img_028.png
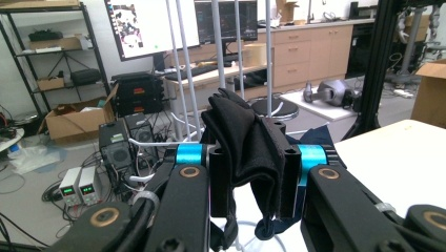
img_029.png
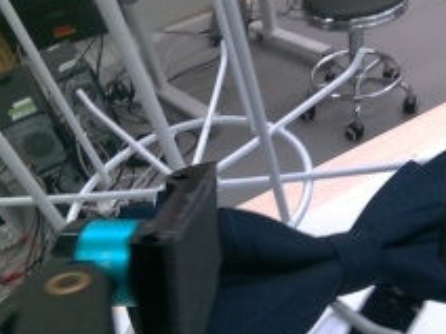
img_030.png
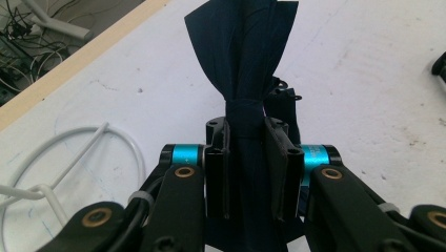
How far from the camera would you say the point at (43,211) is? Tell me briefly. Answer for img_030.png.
0.20 m or so.
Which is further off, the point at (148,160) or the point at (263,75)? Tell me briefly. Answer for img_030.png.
The point at (148,160) is further away.
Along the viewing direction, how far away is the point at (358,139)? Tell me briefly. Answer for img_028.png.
I'd say 0.63 m.
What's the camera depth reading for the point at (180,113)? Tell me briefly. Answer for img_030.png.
0.23 m or so.
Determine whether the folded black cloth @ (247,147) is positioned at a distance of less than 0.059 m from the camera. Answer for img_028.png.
Nope.
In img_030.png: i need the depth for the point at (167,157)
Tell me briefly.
Roughly 0.08 m.
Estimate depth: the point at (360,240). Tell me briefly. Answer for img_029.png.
Close to 0.13 m.
